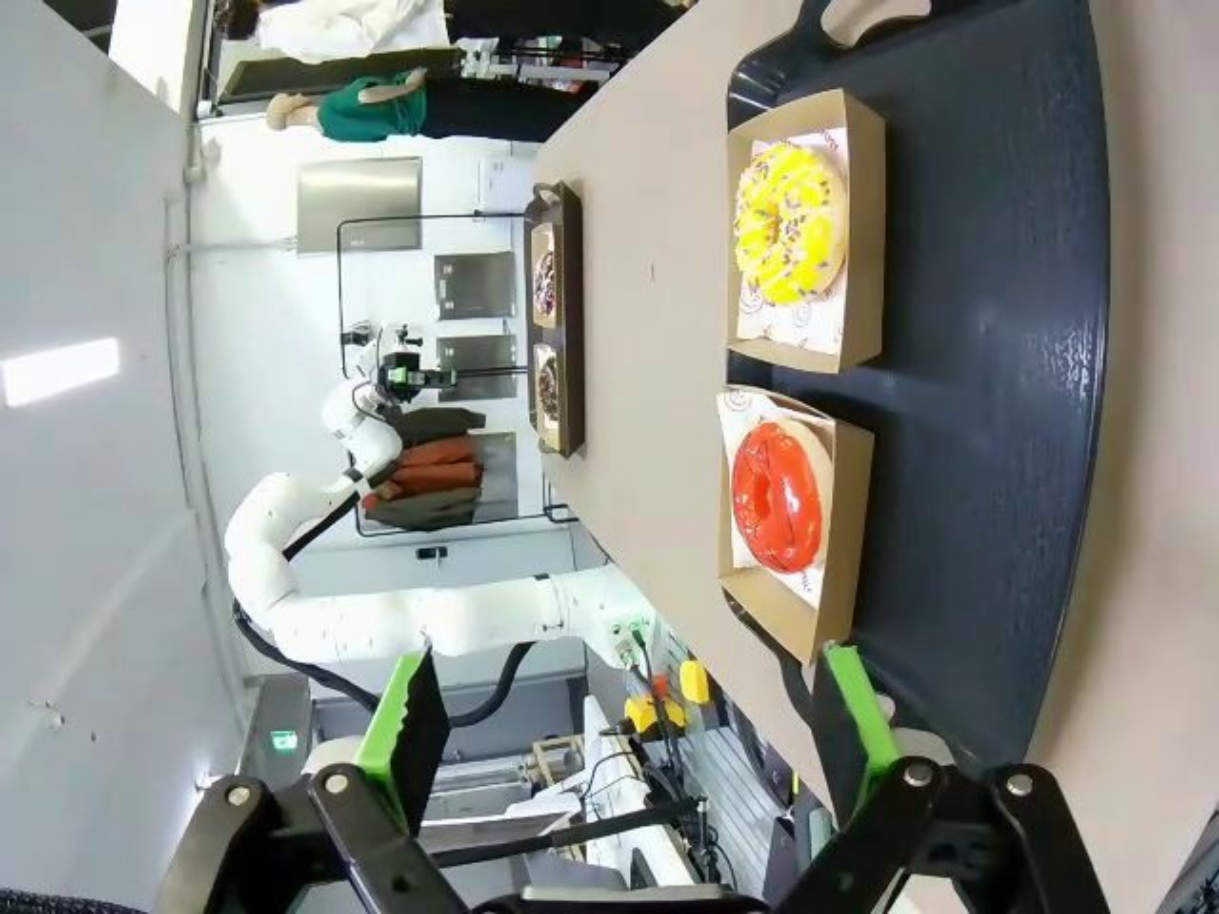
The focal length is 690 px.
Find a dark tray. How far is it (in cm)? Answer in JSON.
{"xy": [979, 395], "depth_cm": 27.9}
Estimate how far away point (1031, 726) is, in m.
0.244
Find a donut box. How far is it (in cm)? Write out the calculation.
Pixel: (802, 608)
Edges: (794, 400), (794, 654)
Size in the image = 654 − 400 = 254 px
True size ≈ 14.9 cm
Depth = focal length × true size ÷ size in the image = 690 × 14.9 ÷ 254 = 40.5 cm
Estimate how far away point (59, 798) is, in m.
1.744
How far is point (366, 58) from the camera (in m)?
3.516
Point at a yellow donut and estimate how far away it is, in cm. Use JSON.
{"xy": [789, 227], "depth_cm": 35.5}
